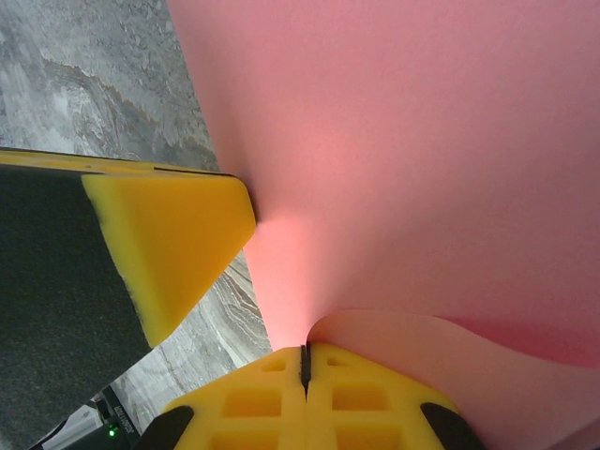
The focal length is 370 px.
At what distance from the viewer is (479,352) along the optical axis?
6.0 cm

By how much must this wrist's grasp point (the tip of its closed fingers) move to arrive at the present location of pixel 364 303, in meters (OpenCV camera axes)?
(0.012, -0.019, -0.016)

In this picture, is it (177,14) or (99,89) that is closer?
(177,14)

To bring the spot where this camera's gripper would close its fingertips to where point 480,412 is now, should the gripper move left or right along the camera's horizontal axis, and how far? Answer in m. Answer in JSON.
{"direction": "right", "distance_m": 0.030}

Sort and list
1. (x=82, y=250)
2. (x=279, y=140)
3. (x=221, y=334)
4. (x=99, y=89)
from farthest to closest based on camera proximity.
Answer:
1. (x=99, y=89)
2. (x=221, y=334)
3. (x=279, y=140)
4. (x=82, y=250)

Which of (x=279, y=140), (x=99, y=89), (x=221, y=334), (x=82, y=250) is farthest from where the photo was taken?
(x=99, y=89)

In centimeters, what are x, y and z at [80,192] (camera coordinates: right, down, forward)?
(-3.7, -0.5, 6.1)

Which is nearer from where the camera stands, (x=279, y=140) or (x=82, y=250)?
(x=82, y=250)

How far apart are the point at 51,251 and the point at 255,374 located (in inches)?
1.73

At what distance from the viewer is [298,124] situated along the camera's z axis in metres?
0.077

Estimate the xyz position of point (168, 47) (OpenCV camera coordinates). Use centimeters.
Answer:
(-4.0, -5.3, 10.8)

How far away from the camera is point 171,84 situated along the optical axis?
0.371 ft

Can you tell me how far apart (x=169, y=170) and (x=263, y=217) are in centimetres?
2.6

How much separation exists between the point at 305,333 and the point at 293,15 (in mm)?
74

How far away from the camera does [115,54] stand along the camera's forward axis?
0.139 metres

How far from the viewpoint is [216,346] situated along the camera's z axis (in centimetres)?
14.5

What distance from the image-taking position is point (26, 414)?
6.5 cm

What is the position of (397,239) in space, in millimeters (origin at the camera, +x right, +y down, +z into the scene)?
(17, 3, 66)

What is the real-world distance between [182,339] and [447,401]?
0.140m

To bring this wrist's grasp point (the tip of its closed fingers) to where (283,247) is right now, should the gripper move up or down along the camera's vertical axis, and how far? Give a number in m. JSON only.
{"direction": "up", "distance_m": 0.030}

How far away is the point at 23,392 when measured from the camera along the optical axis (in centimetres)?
6.4

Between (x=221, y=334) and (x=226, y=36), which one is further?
(x=221, y=334)

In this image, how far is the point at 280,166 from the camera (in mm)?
85

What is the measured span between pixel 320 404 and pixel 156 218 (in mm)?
45

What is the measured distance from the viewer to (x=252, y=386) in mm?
70

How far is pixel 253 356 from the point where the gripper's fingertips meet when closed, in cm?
3.5
